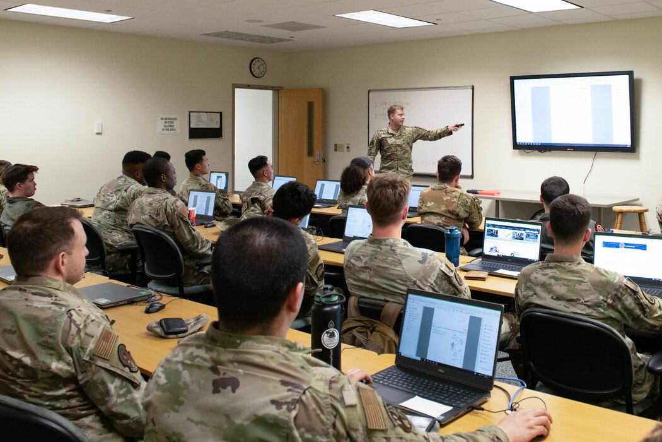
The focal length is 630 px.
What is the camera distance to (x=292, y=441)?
1.17 metres

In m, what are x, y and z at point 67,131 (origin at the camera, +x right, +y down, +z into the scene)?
(-3.34, -1.14, 8.04)

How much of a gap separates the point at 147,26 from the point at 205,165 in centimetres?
241

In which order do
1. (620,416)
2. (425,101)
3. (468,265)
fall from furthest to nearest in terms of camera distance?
(425,101) → (468,265) → (620,416)

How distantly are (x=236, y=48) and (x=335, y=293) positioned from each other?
27.8 ft

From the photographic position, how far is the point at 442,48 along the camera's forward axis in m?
8.64

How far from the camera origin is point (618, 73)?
709 cm

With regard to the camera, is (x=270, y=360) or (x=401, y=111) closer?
(x=270, y=360)

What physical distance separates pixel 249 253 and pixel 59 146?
24.6 feet

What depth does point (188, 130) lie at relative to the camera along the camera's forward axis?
932 centimetres

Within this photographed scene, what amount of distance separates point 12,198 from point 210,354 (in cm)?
468

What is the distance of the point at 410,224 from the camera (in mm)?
4988

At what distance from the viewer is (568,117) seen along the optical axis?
7516mm

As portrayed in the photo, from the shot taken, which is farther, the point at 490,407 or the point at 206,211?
the point at 206,211

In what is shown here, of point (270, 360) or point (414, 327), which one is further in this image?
point (414, 327)

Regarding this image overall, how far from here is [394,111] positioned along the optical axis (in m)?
7.84

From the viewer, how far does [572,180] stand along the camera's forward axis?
25.1 ft

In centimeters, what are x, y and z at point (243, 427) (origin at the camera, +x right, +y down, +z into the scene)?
(-16, 39, 119)

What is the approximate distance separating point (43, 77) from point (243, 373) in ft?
25.0

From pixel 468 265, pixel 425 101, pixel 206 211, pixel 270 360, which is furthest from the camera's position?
pixel 425 101

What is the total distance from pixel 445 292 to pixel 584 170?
5588 mm

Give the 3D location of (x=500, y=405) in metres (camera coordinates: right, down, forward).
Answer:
(0.50, 0.54, 1.88)

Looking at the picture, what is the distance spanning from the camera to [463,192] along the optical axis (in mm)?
5121
